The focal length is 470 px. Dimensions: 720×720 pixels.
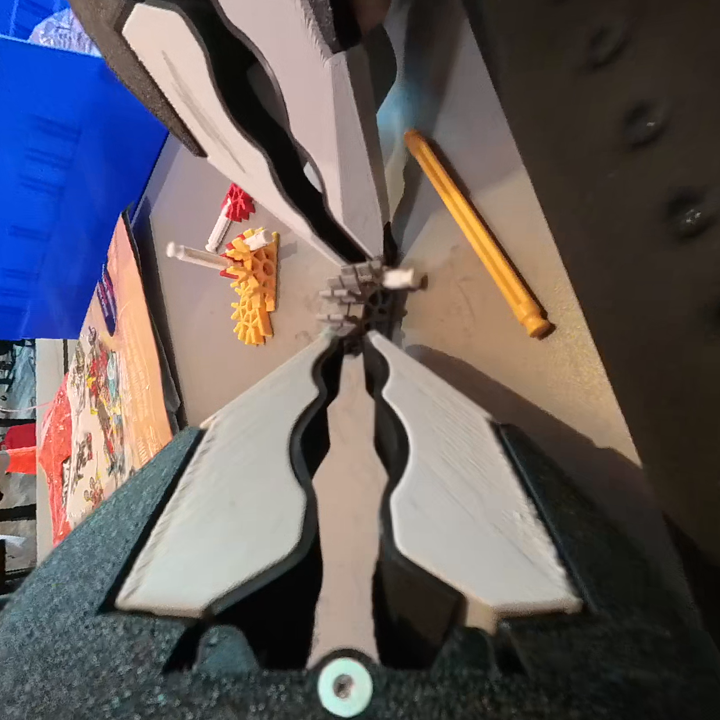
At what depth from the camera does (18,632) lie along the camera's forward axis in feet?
0.19

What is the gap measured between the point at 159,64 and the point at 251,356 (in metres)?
0.12

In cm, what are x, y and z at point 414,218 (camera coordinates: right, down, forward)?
(1.9, -4.8, 16.6)

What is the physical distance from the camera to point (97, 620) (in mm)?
59

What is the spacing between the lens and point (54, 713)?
0.05 meters

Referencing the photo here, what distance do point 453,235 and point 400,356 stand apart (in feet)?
0.18

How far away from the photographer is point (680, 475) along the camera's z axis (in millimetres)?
89

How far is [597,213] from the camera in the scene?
0.10 metres

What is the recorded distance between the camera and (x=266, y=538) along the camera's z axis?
0.07 metres

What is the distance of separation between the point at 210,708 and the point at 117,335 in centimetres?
35.2

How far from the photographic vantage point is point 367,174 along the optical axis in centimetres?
14.5

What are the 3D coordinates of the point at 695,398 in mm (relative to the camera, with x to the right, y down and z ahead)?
(62, 7, 86)

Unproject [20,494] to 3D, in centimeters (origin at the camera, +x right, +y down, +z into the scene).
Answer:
(-336.4, 134.6, 453.9)

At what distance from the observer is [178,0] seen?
14.0 cm

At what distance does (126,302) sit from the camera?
32.5cm
